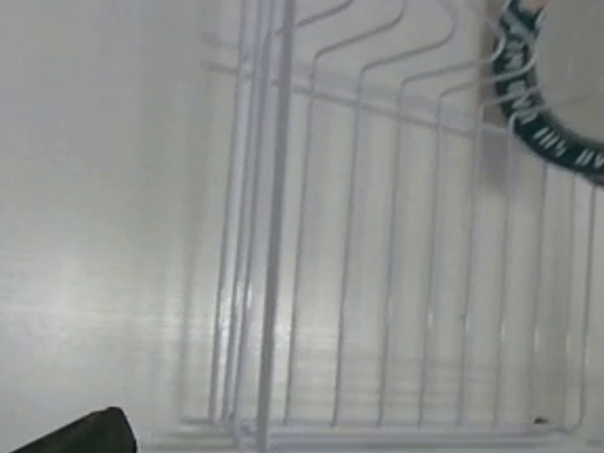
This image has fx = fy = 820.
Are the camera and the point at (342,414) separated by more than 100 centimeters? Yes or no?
no
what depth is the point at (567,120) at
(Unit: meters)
0.517 meters
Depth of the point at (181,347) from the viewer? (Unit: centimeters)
43.9 centimeters
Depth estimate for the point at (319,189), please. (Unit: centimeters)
49.0 centimeters
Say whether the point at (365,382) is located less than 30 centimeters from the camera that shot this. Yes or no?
no
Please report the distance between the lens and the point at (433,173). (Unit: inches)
20.9 inches
